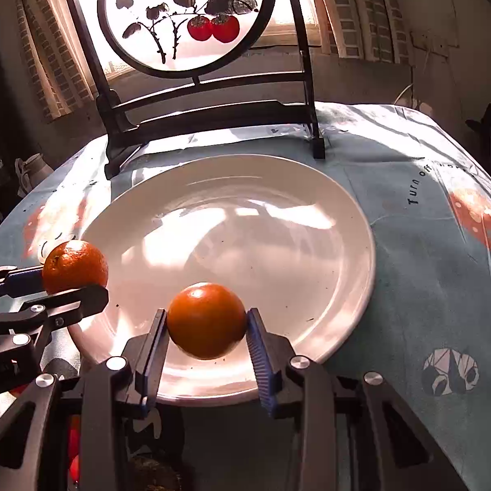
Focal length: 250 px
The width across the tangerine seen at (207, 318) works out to 3.4 cm.
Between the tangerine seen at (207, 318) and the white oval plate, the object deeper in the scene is the white oval plate.
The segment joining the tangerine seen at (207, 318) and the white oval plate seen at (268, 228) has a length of 14.1 cm.
